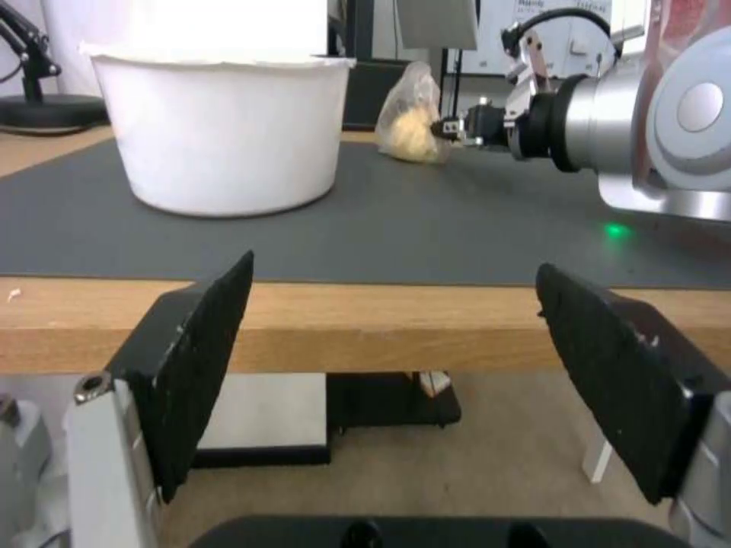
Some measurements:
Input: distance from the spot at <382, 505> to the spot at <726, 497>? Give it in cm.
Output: Approximately 105.5 cm
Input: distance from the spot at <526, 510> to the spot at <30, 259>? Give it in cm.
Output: Approximately 115.8 cm
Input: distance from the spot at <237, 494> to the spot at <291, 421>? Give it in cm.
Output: Approximately 20.4 cm
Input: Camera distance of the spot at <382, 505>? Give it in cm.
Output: Approximately 102.0 cm
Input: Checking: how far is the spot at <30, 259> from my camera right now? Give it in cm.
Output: Approximately 24.2 cm
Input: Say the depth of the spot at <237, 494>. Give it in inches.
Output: Approximately 40.2 in
